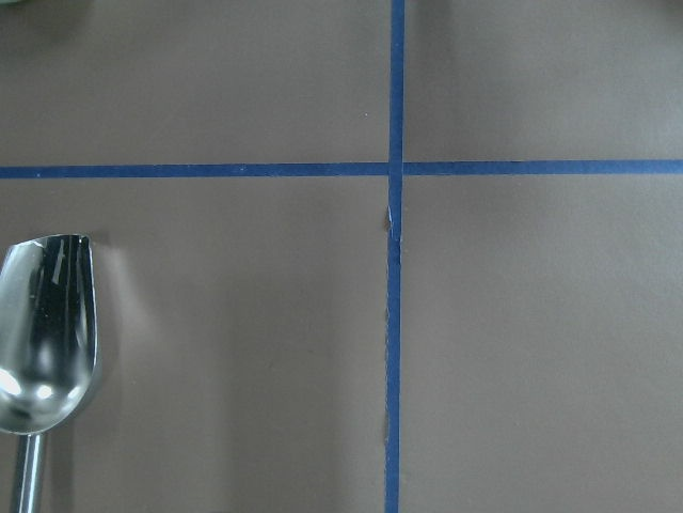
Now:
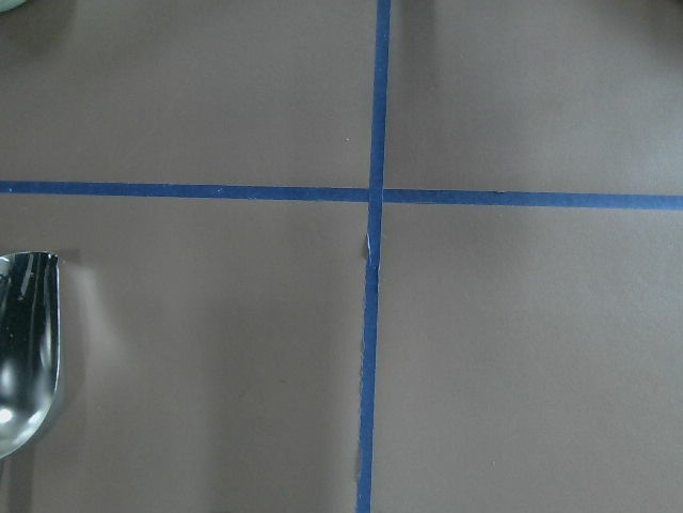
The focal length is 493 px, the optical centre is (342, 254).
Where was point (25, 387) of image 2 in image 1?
[62, 365]
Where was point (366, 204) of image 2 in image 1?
[386, 178]
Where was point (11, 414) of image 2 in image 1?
[50, 390]
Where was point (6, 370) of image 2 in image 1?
[44, 349]
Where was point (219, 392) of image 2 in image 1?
[249, 364]
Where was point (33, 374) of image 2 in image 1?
[70, 353]
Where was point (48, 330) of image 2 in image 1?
[83, 310]
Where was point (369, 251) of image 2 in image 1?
[391, 224]
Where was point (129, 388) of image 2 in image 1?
[163, 363]
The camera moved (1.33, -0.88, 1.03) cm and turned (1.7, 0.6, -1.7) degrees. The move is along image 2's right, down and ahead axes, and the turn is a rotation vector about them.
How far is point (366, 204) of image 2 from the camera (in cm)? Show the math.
Same point in image 1: (386, 178)
Lens distortion: small
Without the rotation = (386, 178) rotated by (-1.7, -0.6, 1.7) degrees = (383, 194)
Shift in x = 383 - 366 = 17 px
Pixels from centre = 383 - 342 = 41 px
Depth = (focal length · move right - pixels from centre · move ahead) / shift = (493 · 1.33 - 41 · 1.03) / 17 = (655.69 - 42.23) / 17 = 613.46 / 17 = 36.1 cm
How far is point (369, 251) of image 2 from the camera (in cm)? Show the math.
Same point in image 1: (391, 224)
Lens distortion: small
Without the rotation = (391, 224) rotated by (-1.7, -0.6, 1.7) degrees = (386, 240)
Shift in x = 386 - 369 = 17 px
Pixels from centre = 386 - 342 = 44 px
Depth = (focal length · move right - pixels from centre · move ahead) / shift = (493 · 1.33 - 44 · 1.03) / 17 = (655.69 - 45.32) / 17 = 610.37 / 17 = 35.9 cm
